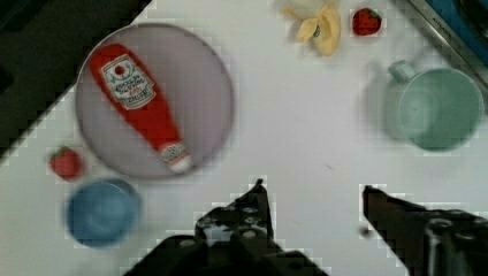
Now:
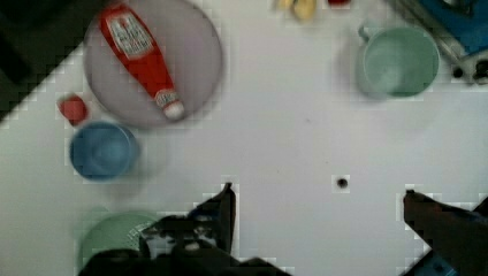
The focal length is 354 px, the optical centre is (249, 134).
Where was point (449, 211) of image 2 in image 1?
on the gripper
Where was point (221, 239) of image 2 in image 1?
on the gripper
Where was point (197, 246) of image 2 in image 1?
on the gripper
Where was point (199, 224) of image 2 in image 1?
on the gripper
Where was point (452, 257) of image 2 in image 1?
on the gripper
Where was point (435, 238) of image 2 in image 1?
on the gripper
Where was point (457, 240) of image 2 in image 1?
on the gripper
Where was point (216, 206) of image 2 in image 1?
on the gripper
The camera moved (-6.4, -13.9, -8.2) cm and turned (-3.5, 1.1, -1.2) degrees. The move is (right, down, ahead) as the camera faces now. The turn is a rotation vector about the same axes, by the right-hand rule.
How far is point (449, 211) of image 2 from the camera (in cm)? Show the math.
Match in image 1: it moves with the camera, so can't triangulate
Depth ≈ 13.6 cm
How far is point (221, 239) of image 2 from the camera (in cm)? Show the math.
Match in image 1: it moves with the camera, so can't triangulate
Depth ≈ 11.3 cm
